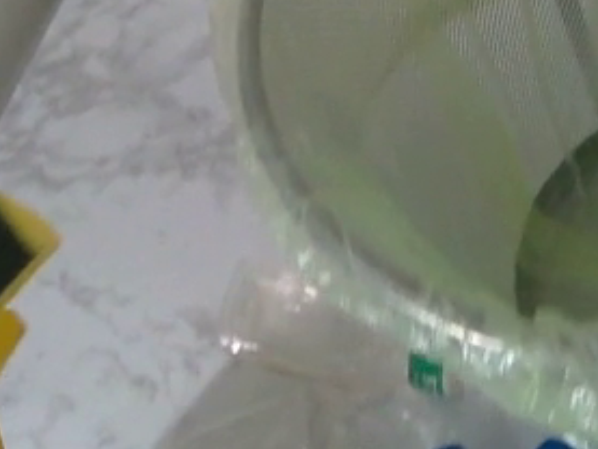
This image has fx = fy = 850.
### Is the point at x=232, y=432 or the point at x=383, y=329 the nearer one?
The closer one is the point at x=383, y=329.

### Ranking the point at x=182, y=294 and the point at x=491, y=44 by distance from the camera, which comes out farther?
Farther: the point at x=182, y=294

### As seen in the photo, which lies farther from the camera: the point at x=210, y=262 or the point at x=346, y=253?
the point at x=210, y=262

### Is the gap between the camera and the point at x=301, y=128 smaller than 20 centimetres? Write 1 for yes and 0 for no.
0

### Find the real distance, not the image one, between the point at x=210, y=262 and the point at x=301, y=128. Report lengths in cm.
Straight line: 35.3 centimetres.

